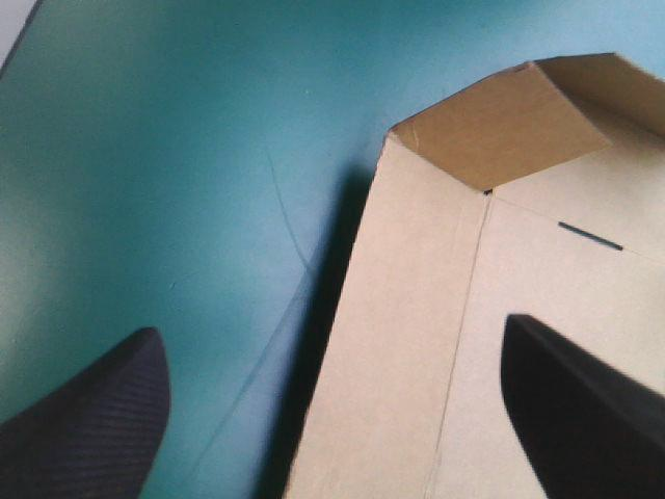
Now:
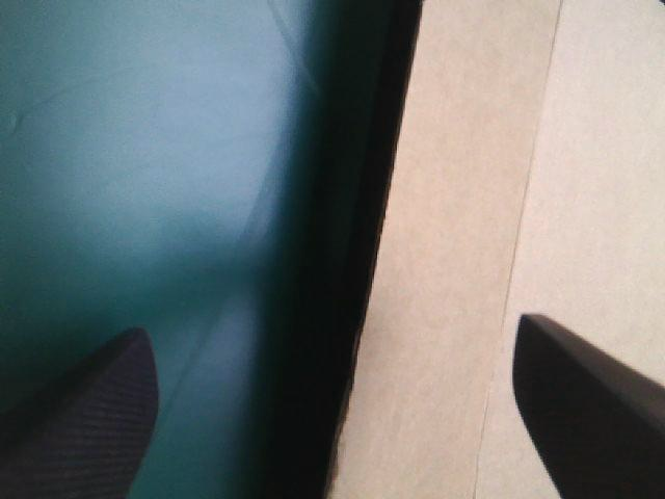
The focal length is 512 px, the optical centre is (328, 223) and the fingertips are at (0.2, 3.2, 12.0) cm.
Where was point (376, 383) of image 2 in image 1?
[319, 448]
